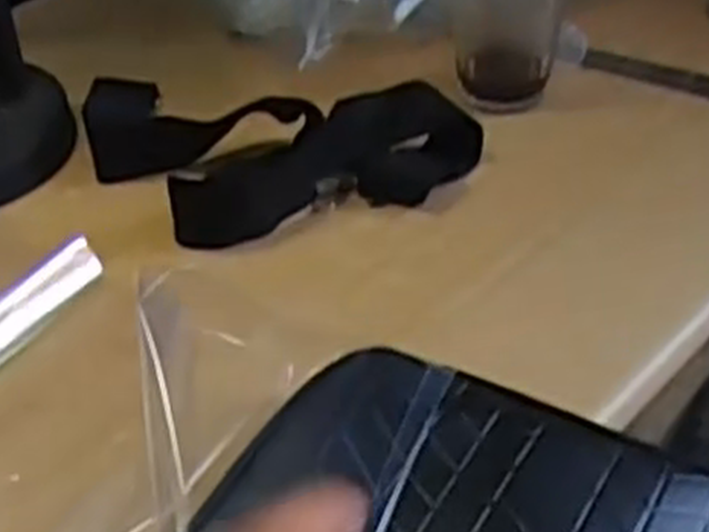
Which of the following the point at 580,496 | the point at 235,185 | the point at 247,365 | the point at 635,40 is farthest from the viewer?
the point at 635,40

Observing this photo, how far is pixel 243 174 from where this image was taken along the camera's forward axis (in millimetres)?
634

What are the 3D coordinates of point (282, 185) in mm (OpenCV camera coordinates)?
(-40, -45, 632)

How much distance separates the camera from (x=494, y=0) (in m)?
0.68

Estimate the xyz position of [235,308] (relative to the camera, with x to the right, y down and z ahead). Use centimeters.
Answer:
(-5.8, 2.1, 55.1)

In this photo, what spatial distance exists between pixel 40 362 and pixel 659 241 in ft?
1.02

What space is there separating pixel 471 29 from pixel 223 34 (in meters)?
0.20

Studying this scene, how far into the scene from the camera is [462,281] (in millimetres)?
570

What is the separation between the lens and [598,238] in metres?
0.59

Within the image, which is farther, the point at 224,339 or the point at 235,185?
the point at 235,185

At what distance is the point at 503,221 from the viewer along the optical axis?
607 millimetres

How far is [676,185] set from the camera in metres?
0.63

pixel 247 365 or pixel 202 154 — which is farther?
pixel 202 154

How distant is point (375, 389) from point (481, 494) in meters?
0.07

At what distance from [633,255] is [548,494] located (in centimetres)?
19.8

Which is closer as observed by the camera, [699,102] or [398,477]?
[398,477]

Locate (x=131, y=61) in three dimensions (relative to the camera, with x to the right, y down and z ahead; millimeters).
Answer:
(-150, -138, 765)

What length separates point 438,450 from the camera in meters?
0.43

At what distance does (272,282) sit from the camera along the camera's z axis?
1.880 feet

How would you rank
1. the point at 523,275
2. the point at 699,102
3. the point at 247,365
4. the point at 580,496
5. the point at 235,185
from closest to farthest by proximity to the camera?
the point at 580,496, the point at 247,365, the point at 523,275, the point at 235,185, the point at 699,102

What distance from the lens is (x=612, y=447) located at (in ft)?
1.45

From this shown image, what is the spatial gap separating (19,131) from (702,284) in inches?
15.12

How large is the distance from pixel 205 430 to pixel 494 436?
12.4 centimetres
